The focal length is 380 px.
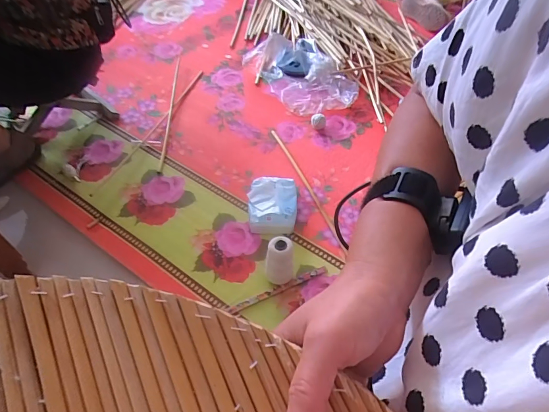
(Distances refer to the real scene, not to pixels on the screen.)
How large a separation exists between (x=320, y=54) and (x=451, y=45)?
3.221 feet

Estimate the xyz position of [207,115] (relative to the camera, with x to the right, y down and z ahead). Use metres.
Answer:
(-0.197, -0.266, 1.105)

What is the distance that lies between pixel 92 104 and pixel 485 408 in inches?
44.48

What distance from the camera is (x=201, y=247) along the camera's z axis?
824 millimetres

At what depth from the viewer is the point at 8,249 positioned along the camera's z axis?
685mm

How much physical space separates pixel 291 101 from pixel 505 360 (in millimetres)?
1032

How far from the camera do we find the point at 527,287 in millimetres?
175

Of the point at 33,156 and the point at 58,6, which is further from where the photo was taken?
the point at 33,156

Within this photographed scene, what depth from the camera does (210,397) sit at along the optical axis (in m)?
0.199

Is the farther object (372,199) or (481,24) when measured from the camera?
(372,199)

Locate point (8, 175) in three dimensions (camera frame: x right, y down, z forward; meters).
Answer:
(-0.645, -0.074, 0.910)

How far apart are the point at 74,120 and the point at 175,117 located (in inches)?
11.57

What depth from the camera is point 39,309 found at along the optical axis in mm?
205

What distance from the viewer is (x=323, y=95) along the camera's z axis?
44.40 inches

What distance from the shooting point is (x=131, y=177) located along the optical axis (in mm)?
950

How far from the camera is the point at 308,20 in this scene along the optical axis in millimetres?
1330

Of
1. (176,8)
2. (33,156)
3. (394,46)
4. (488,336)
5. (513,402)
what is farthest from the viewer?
(176,8)

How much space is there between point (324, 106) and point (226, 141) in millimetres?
321

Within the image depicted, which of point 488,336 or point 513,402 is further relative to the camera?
point 488,336

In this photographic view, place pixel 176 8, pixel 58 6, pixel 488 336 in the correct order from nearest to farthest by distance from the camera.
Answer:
1. pixel 488 336
2. pixel 58 6
3. pixel 176 8

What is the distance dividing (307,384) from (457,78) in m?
0.215

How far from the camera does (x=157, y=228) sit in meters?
0.851

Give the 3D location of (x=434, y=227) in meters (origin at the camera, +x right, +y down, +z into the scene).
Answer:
(0.122, 0.016, 0.287)
